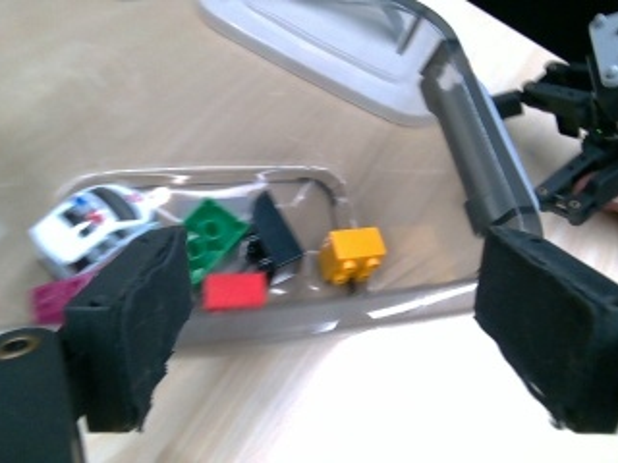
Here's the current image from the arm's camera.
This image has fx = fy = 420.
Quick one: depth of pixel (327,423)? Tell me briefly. Pixel (327,423) sits 0.238 meters from the camera.
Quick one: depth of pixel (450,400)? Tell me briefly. Pixel (450,400) sits 0.258 meters from the camera.
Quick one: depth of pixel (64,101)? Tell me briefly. Pixel (64,101) sits 0.297 meters from the camera.
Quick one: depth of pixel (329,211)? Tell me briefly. Pixel (329,211) sits 0.299 meters from the camera.
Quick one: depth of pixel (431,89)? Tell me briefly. Pixel (431,89) sits 0.219 meters from the camera.
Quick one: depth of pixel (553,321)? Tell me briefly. Pixel (553,321) sits 0.076 meters from the camera.
